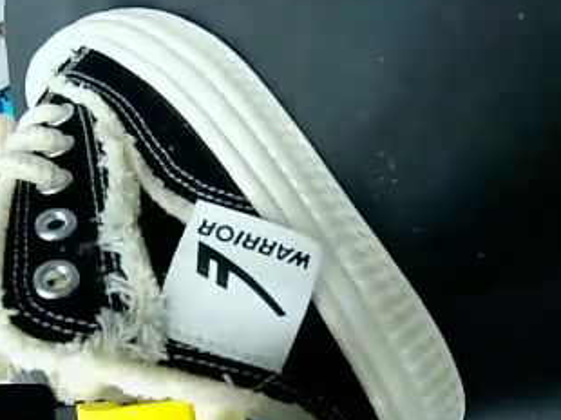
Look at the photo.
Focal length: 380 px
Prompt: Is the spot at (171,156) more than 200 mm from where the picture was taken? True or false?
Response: false

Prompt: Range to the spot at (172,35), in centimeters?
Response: I'd estimate 12.7 cm.

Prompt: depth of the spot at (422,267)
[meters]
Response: Roughly 0.111 m from the viewpoint.

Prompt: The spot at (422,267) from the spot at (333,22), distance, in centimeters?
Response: approx 7.7 cm

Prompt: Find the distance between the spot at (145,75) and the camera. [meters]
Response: 0.119 m or so.

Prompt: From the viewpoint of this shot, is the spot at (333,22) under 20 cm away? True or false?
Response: true

